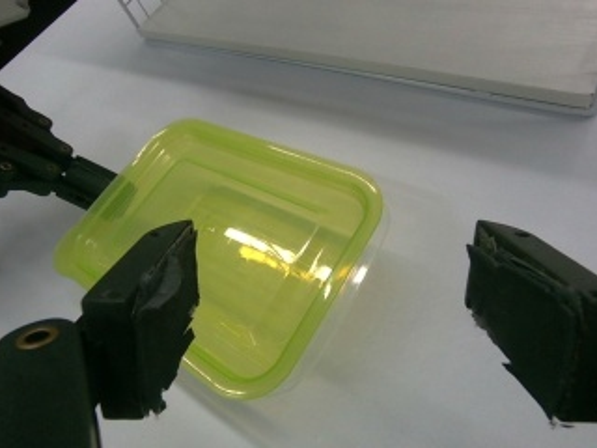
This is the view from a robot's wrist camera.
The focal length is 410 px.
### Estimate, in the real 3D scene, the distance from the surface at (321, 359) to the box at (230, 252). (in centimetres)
8

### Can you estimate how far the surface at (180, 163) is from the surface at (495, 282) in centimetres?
19

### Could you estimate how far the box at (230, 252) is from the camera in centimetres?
24

